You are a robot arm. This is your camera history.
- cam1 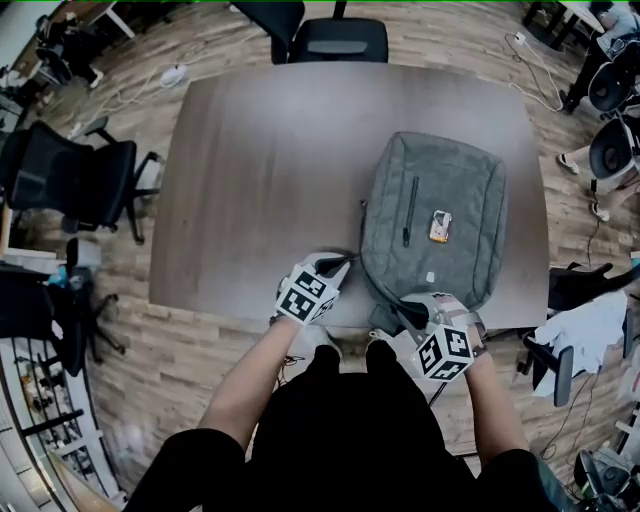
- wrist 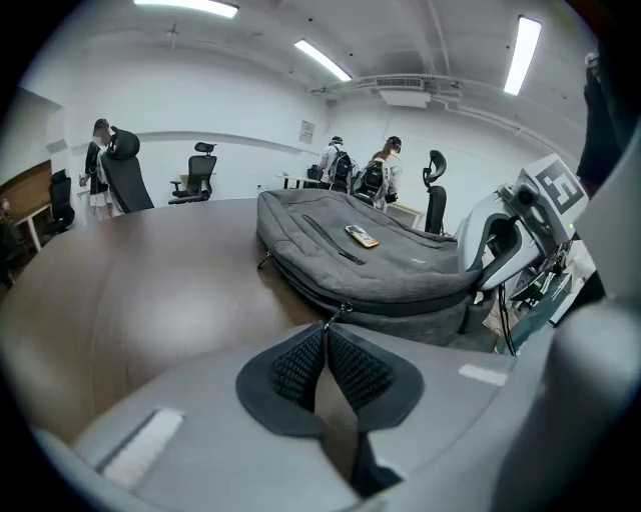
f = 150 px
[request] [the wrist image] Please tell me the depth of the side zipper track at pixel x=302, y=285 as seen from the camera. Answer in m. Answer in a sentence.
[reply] From where the picture was taken, the side zipper track at pixel x=302, y=285 is about 0.17 meters away.
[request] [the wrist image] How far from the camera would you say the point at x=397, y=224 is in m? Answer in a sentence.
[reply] The point at x=397, y=224 is at a depth of 0.38 meters.
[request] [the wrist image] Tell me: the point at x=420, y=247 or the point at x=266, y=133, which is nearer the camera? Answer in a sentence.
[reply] In the depth comparison of the point at x=420, y=247 and the point at x=266, y=133, the closer one is the point at x=420, y=247.
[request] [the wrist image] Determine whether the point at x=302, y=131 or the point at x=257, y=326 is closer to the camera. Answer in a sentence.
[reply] Of the two, the point at x=302, y=131 and the point at x=257, y=326, the one nearest the camera is the point at x=257, y=326.
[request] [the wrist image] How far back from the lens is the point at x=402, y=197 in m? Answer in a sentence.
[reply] The distance from the camera to the point at x=402, y=197 comes out to 2.82 meters.
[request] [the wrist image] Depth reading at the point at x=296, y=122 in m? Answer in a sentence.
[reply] The point at x=296, y=122 appears at a camera distance of 2.86 meters.
